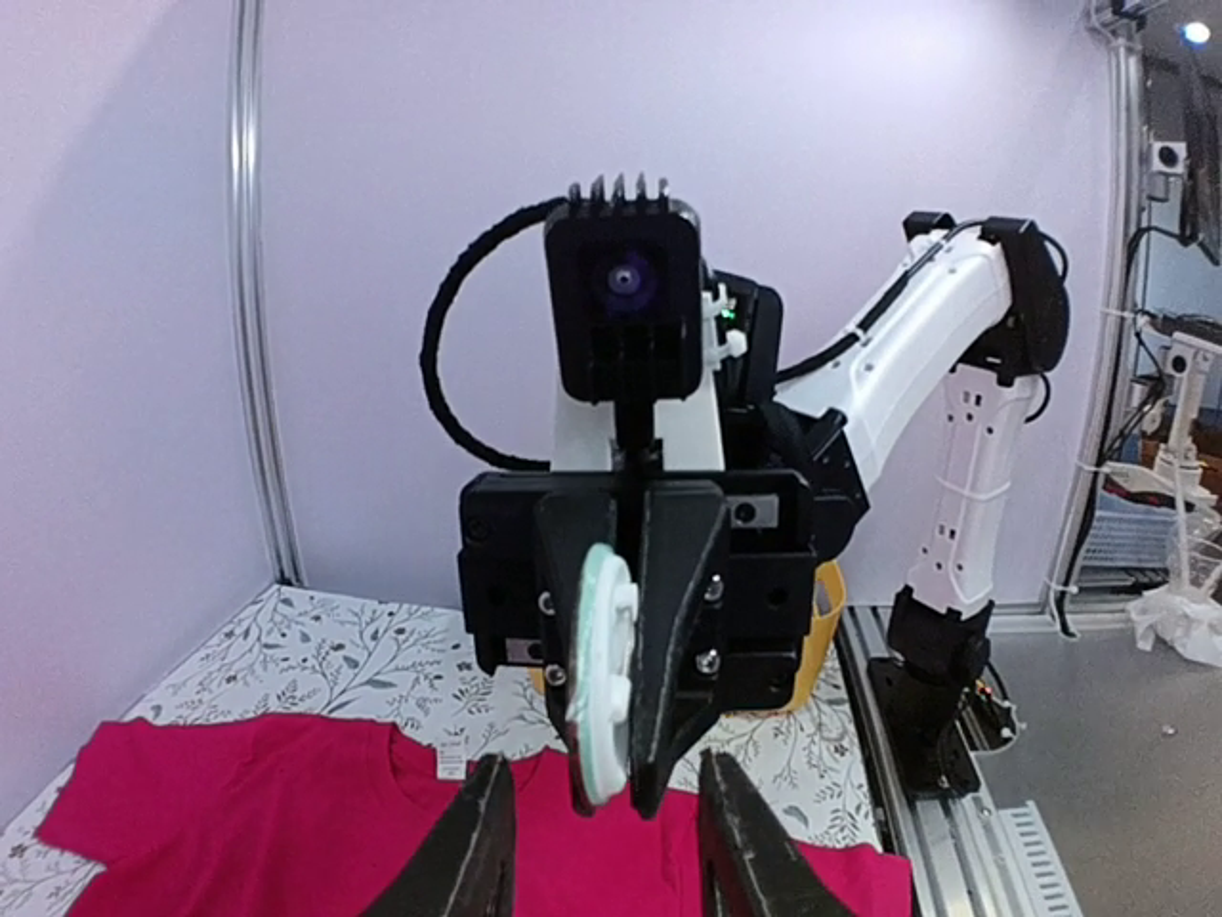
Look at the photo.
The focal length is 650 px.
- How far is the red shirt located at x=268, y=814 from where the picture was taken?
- 41.4 cm
